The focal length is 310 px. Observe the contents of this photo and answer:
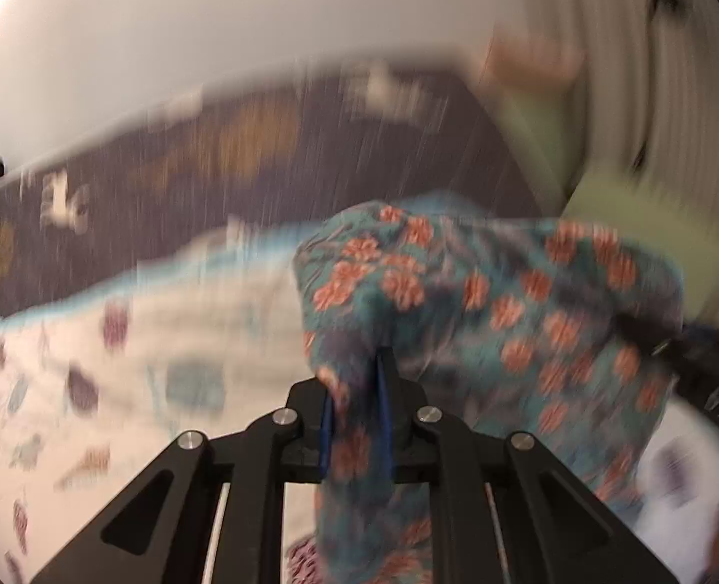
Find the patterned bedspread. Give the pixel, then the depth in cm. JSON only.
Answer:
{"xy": [134, 365], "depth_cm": 37.6}

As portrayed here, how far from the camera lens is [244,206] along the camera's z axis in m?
0.542

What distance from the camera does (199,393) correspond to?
37.7 cm

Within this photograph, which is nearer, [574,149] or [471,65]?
[471,65]

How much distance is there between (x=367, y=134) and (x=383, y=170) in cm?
10.3

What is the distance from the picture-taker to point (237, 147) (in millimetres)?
575

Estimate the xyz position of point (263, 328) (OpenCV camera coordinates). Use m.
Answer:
(-0.138, 0.053, 0.424)

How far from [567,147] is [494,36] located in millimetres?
437

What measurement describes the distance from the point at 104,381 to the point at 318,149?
60.2 centimetres

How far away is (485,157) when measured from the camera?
62.4cm

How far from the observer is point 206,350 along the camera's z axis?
40.2cm

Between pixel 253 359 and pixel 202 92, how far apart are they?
2.318 feet

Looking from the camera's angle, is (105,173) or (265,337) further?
(105,173)

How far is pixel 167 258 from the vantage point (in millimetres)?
488

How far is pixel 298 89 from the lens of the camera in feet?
2.046

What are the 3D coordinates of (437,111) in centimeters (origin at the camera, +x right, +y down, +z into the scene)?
(19.2, -43.7, 63.7)

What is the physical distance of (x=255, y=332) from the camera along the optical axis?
0.420 meters

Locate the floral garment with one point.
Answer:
[493, 310]
